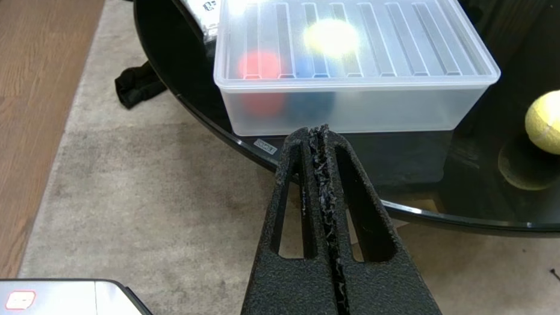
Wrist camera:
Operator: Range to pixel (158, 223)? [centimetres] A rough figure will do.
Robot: 77 cm
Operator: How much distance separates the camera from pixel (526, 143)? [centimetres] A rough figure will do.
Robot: 40 cm
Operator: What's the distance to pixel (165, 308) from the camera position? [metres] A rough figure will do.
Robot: 0.67 m
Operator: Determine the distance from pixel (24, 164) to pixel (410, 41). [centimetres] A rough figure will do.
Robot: 87 cm
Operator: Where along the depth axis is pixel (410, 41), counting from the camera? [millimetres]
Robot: 395 mm
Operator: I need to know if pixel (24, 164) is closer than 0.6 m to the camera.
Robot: no
